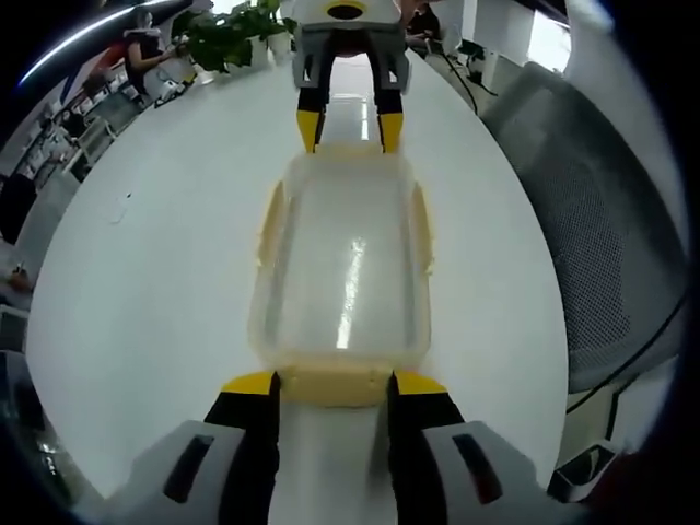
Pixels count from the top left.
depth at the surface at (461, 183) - 22.1 cm.
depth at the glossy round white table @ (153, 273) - 18.6 cm.
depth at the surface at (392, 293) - 16.0 cm.
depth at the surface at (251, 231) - 20.1 cm.
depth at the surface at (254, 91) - 38.7 cm.
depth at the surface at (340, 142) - 25.6 cm.
